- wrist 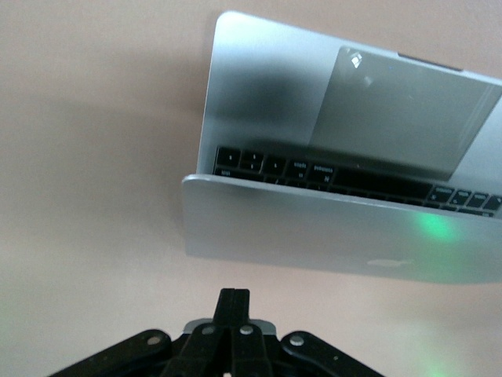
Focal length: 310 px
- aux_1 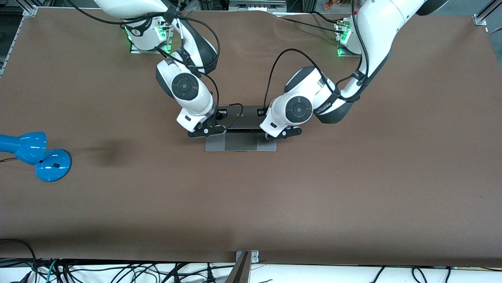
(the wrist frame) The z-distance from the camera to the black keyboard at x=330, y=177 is 259 mm.
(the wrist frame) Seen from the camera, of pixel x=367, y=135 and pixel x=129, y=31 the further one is pixel x=367, y=135.
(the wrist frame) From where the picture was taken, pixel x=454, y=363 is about 448 mm away.
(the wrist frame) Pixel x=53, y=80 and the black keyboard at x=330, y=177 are 221 mm apart.
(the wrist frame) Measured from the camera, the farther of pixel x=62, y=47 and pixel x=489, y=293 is pixel x=489, y=293.
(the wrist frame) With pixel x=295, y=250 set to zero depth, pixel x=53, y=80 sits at -87 mm.
